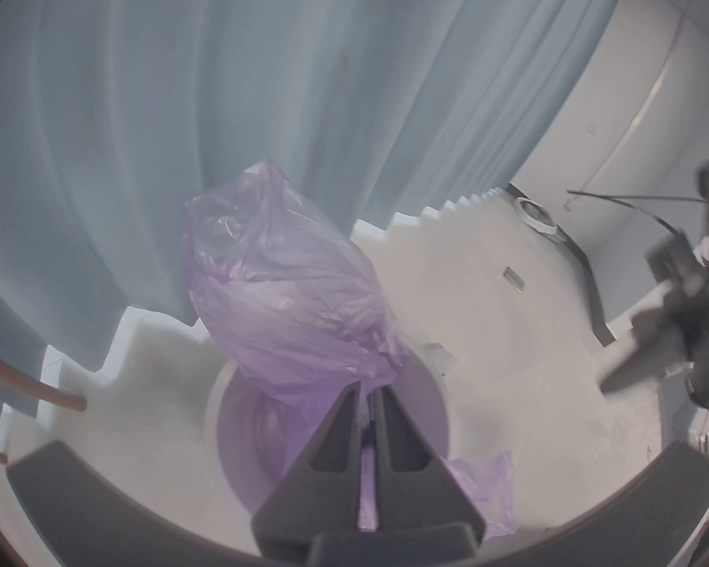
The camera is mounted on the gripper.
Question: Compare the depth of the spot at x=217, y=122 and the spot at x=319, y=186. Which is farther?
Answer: Farther: the spot at x=319, y=186

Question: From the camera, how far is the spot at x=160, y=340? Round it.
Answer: Depth: 35 centimetres.

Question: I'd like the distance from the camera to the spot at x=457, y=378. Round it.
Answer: Depth: 49 centimetres.

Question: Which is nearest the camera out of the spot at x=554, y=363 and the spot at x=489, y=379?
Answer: Should be the spot at x=489, y=379.

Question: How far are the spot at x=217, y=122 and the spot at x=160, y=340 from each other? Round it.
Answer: Straight line: 39 centimetres.

